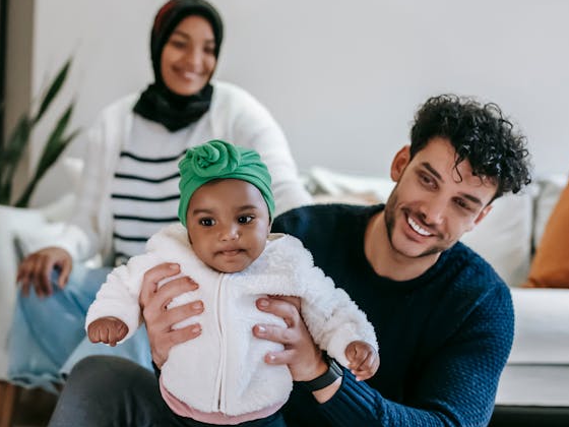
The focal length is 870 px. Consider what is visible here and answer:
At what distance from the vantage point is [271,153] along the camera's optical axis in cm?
236

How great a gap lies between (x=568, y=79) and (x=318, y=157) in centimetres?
107

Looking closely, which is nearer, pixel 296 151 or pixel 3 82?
pixel 296 151

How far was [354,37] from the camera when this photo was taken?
11.7ft

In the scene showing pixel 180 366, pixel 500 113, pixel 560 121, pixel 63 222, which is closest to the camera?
pixel 180 366

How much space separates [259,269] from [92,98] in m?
2.54

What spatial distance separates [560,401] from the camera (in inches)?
96.5

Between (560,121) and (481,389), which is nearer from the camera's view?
(481,389)

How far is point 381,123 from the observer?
360 centimetres

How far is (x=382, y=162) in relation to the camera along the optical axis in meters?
3.61

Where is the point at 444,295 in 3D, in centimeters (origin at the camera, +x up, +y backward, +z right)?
(-14, -150, 28)

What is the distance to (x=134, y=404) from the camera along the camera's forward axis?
57.5 inches

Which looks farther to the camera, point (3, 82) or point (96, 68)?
point (3, 82)

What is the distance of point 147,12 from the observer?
3592mm

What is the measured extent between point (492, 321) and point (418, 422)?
0.26 m

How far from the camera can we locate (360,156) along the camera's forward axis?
3.61 metres

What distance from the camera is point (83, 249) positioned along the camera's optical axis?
7.87 ft

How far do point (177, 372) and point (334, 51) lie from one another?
8.36 ft

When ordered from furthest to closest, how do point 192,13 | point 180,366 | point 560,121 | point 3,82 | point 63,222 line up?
point 3,82
point 560,121
point 63,222
point 192,13
point 180,366

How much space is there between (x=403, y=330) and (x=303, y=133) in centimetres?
218

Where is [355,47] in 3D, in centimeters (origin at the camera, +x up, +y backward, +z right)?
(69, -358, 29)

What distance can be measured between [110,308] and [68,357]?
3.95ft

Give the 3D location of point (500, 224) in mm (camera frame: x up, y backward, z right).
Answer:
(-38, -3122, 773)
